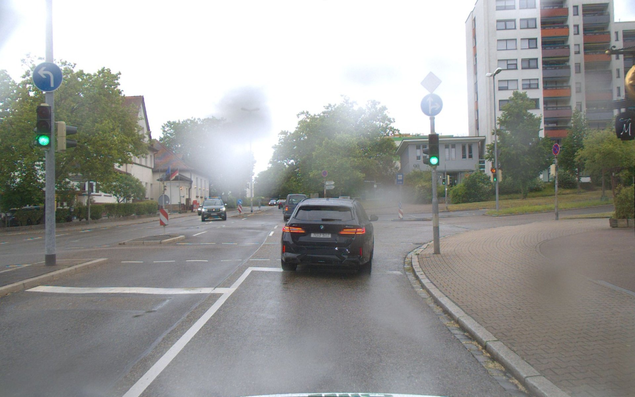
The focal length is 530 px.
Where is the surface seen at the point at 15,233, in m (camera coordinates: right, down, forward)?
(-19.36, 2.28, 33.61)

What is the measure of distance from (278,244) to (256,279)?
75 centimetres

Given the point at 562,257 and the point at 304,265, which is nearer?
the point at 304,265

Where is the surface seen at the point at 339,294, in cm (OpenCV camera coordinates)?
(32, 174, 986)

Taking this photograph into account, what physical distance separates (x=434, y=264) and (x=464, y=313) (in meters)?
4.89

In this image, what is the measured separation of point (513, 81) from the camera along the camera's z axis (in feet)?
240

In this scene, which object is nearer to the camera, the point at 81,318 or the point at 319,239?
the point at 81,318

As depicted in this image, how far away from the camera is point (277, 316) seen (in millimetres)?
9906

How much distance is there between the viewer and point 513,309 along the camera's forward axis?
689cm

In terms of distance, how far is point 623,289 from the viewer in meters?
7.78

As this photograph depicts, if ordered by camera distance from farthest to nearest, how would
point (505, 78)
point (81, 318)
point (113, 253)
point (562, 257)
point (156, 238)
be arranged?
point (505, 78)
point (156, 238)
point (113, 253)
point (562, 257)
point (81, 318)

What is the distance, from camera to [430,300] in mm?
8264

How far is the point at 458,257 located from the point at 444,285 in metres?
4.04

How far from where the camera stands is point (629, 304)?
6847mm

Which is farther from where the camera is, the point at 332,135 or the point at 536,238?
the point at 332,135

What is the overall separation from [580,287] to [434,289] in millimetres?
2197

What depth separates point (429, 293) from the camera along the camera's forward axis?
9021 mm

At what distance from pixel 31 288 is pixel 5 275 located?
4.78 ft

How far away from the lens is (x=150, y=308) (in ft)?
24.1

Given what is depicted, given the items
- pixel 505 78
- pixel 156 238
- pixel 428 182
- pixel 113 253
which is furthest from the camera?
pixel 505 78

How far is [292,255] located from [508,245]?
753 centimetres

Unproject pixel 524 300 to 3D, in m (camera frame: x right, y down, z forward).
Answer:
(2.81, 1.40, 7.46)

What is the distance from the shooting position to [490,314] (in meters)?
6.71
